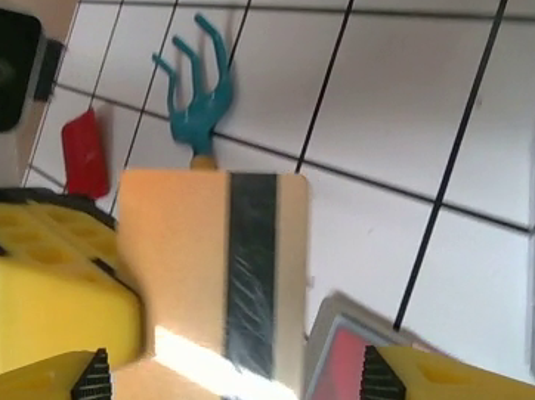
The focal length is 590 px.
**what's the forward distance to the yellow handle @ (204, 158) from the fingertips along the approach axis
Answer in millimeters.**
318 millimeters.

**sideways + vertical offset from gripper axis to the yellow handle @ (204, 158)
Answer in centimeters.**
Left: 1.6 centimeters, down: 11.6 centimeters.

